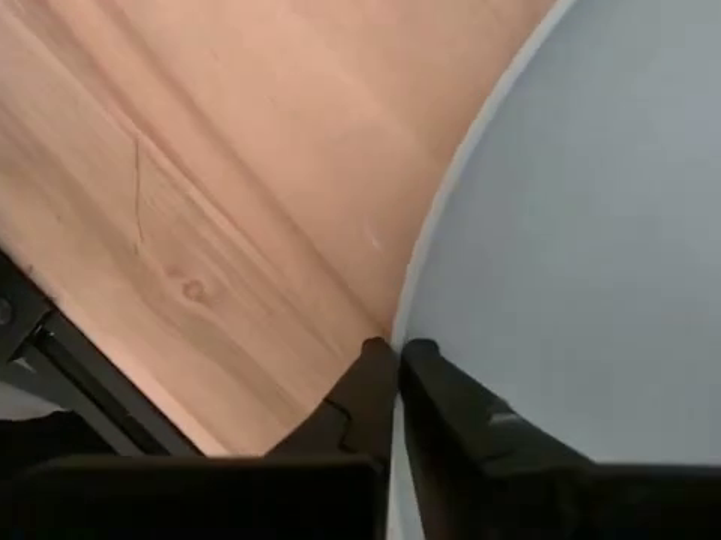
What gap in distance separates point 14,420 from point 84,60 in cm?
10.6

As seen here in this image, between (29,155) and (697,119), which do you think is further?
(29,155)

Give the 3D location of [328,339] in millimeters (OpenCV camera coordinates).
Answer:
(-8, 17, 119)

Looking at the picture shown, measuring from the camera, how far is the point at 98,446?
0.138 meters

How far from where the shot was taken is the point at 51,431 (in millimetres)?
140

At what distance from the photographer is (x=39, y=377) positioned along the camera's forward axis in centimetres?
13.5

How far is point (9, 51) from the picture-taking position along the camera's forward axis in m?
0.116

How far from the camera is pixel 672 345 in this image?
0.106 m

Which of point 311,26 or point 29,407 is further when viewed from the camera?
point 29,407

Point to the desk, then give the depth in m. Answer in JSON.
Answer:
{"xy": [214, 195], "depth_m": 0.115}

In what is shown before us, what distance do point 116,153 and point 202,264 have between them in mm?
34

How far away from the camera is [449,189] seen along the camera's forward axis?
0.102m

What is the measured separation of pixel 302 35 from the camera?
104 millimetres

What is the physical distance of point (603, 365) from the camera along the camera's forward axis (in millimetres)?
108

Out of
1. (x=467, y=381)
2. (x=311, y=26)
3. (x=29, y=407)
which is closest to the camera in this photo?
(x=467, y=381)

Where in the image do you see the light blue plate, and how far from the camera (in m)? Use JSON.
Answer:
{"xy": [634, 225], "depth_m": 0.100}

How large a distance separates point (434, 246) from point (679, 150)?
0.167 ft

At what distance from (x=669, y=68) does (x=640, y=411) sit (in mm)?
73

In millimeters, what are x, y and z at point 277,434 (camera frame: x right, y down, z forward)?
(-22, 44, 128)
